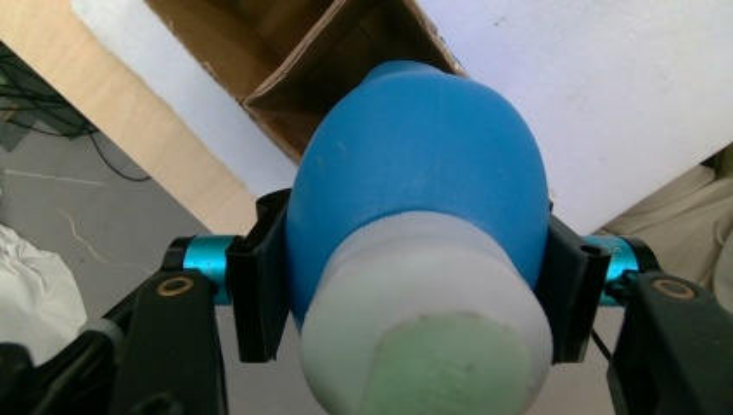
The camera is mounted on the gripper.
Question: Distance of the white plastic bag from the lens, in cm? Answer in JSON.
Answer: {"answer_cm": 150.3}

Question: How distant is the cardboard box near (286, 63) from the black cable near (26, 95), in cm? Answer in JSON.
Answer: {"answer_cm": 146.0}

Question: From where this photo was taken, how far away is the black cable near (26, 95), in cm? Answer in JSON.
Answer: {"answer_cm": 118.1}

